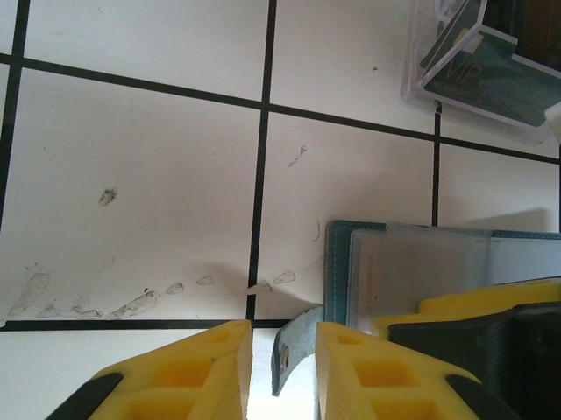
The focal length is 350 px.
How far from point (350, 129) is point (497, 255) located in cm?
11.5

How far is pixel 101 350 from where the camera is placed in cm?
13.6

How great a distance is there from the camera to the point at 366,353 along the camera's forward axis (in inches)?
2.81

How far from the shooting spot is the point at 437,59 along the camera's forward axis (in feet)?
0.562

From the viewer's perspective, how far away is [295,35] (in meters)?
0.169

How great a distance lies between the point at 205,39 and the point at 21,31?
71mm

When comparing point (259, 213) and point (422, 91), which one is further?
point (422, 91)

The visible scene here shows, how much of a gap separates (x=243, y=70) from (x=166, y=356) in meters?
0.131

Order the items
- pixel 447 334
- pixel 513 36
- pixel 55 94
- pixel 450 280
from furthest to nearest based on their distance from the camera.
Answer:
pixel 450 280 → pixel 513 36 → pixel 55 94 → pixel 447 334

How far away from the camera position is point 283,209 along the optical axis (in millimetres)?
162

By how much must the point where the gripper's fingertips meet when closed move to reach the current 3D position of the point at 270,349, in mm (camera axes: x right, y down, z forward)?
(-5, 28, 63)

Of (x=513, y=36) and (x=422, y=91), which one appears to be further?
(x=422, y=91)

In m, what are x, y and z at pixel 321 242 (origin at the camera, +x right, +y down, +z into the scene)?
(0.020, 0.015, 0.167)

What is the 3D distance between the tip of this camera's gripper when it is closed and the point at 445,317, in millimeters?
65

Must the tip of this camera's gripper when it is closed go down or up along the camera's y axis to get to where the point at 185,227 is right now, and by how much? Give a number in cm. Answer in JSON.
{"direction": "up", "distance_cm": 2.8}

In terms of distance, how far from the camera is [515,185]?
20.9cm

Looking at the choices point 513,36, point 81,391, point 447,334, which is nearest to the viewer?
point 81,391

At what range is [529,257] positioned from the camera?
8.16 inches

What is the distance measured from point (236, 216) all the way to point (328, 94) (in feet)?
0.253

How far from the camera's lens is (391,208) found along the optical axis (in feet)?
0.592

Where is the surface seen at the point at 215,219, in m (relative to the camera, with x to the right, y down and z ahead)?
(-0.028, 0.003, 0.152)

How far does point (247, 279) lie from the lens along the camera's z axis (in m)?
0.155

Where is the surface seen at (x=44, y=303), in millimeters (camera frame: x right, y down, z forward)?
(-89, 35, 131)

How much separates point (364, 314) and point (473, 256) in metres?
0.077

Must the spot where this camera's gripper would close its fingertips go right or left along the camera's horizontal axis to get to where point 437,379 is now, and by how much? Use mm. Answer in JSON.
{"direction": "right", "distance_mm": 27}

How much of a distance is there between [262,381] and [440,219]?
0.411 ft

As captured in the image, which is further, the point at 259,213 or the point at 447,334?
the point at 259,213
